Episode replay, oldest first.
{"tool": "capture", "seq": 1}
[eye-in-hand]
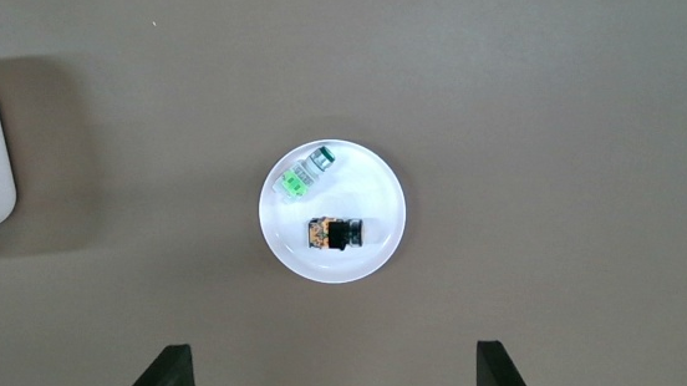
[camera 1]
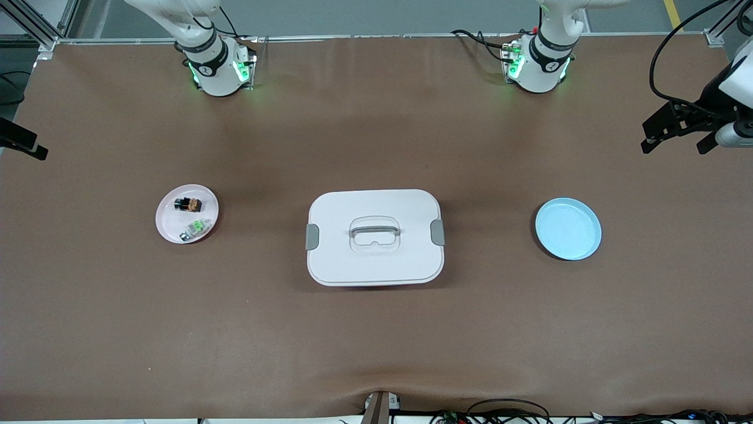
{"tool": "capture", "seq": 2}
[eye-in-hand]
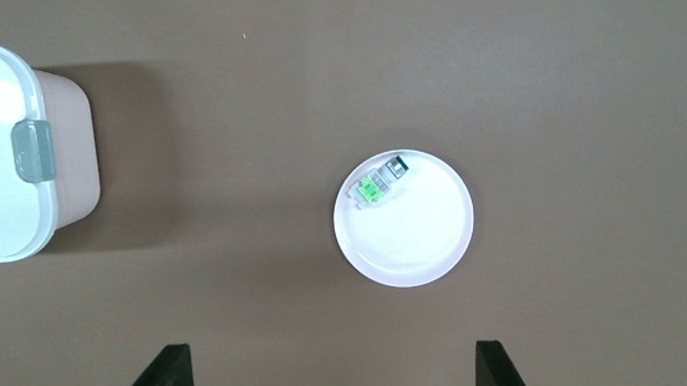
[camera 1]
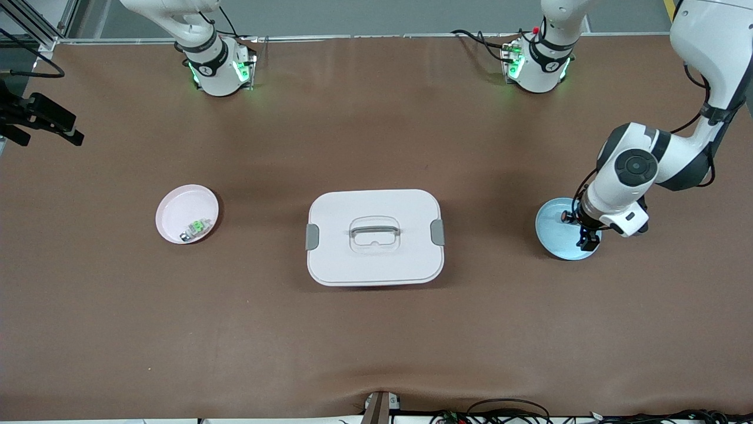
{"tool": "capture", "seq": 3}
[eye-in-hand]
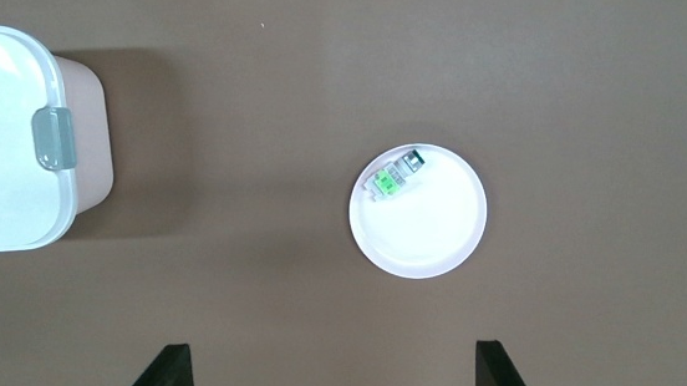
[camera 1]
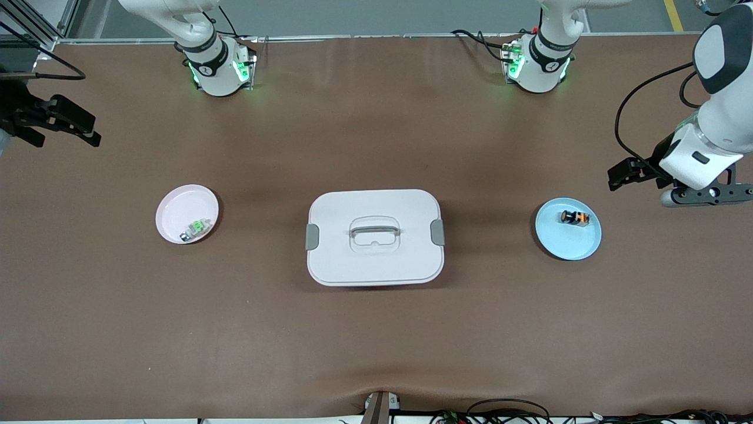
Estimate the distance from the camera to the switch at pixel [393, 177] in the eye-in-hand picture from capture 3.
0.630 m.
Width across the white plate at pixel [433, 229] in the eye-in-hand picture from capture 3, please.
0.186 m.
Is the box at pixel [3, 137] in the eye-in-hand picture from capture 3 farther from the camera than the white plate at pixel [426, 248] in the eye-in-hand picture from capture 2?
No.
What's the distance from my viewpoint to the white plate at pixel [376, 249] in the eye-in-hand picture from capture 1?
0.620 m.
